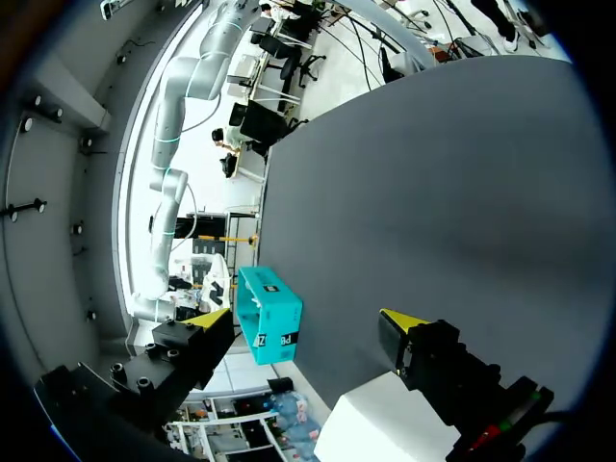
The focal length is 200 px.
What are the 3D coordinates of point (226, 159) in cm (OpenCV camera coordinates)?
(-115.8, -112.2, 266.1)

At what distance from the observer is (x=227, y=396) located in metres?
2.166

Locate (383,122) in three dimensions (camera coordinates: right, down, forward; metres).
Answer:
(0.188, -0.276, 0.414)

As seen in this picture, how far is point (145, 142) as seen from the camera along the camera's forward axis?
2.346m

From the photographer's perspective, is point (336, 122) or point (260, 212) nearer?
point (336, 122)

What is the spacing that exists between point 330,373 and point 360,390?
0.276m

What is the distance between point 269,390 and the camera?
8.184 feet

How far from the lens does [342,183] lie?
0.550m

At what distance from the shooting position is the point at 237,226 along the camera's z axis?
3408 millimetres

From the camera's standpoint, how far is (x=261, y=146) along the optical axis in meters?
2.597

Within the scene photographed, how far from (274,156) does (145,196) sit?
2859 millimetres

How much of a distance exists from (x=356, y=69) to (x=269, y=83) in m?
2.200

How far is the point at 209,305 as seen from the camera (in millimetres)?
719

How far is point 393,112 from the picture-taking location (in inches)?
15.15

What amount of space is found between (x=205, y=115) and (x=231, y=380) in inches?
171.28

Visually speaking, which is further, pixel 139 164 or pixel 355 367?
pixel 139 164

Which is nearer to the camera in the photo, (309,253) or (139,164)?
(309,253)
